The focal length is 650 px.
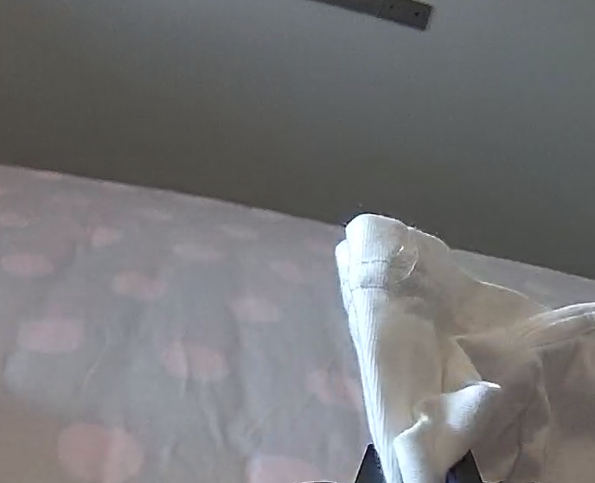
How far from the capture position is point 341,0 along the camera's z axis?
1952 mm

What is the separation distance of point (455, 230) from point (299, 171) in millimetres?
572

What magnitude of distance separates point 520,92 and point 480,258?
0.963 meters

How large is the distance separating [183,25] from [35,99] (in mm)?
531

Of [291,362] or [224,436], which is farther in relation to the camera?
[291,362]

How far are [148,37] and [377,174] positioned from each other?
86.6cm

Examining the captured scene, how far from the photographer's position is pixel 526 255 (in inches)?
87.38

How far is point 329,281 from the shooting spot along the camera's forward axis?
98.2 centimetres

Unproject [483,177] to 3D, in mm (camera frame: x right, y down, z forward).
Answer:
(624, -224, 2128)

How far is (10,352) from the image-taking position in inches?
22.56

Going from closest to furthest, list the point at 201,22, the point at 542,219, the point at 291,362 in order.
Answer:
the point at 291,362 → the point at 201,22 → the point at 542,219

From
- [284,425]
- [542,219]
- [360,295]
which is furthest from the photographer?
[542,219]

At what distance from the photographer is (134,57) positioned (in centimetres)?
193.3

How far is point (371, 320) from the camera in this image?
0.488ft

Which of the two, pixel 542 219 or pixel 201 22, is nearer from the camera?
pixel 201 22

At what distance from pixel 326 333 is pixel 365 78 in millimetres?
1402

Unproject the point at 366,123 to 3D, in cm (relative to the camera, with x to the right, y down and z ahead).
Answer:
(21.3, -38.3, 205.2)

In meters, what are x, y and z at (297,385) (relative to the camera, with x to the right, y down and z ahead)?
(-0.001, 0.145, 0.643)

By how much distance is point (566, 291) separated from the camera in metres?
1.260

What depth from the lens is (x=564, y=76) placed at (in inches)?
81.18

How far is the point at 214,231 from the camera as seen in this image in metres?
1.088

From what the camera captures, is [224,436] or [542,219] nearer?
[224,436]

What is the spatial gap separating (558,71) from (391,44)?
1.966 ft
